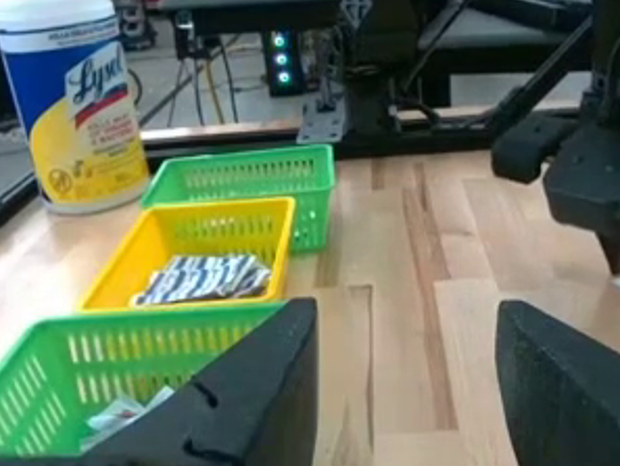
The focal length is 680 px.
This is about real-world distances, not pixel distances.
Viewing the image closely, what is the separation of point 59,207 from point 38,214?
31mm

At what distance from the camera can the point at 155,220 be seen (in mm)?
571

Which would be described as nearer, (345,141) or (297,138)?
(345,141)

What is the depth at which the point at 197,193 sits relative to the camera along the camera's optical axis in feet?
2.184

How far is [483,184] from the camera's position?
68.8cm

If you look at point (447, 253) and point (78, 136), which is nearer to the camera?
point (447, 253)

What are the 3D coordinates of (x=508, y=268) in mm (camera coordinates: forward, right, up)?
(530, 158, -28)

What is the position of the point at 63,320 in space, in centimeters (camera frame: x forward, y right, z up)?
(40.1, -14.1, -5.0)

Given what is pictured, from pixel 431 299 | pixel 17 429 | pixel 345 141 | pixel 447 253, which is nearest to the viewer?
pixel 17 429

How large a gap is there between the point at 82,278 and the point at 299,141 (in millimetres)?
323

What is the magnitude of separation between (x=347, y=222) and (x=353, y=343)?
19.6cm

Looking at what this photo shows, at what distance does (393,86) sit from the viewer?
77.8cm

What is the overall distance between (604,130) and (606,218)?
5.3 cm

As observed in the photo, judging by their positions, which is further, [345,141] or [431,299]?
[345,141]

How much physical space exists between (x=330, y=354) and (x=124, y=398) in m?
0.133

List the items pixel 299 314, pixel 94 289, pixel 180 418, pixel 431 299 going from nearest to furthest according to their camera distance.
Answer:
pixel 180 418, pixel 299 314, pixel 94 289, pixel 431 299

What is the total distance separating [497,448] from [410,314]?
0.143 meters

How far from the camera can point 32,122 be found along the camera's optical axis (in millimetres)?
697

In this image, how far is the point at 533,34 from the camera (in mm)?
1085

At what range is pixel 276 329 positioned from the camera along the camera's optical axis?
0.093 meters

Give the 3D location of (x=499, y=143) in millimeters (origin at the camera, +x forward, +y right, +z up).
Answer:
(464, 133, 63)

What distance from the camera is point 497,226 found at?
1.968 feet

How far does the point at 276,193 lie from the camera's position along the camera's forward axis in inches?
23.35
